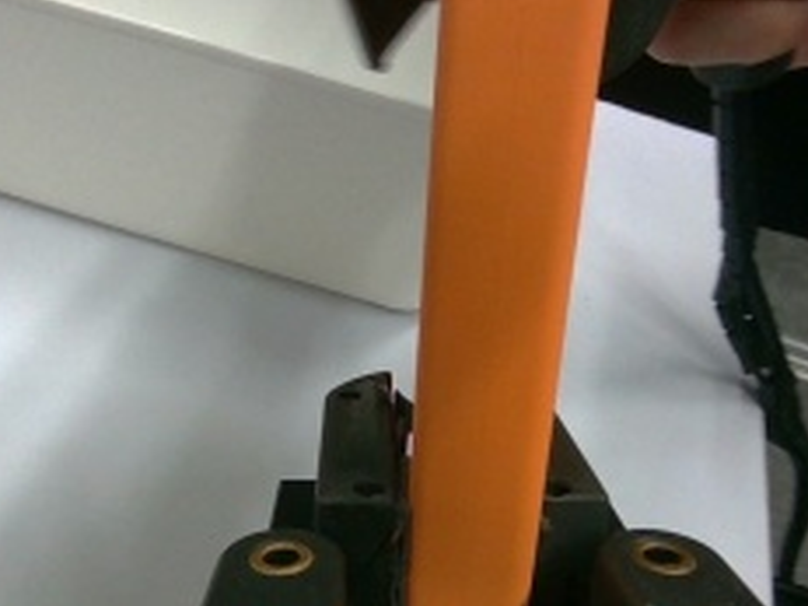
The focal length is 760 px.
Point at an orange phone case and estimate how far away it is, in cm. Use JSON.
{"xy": [519, 36], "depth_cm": 6.2}
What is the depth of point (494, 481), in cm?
7.5
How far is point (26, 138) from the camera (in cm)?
28.8
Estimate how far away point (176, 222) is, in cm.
30.2
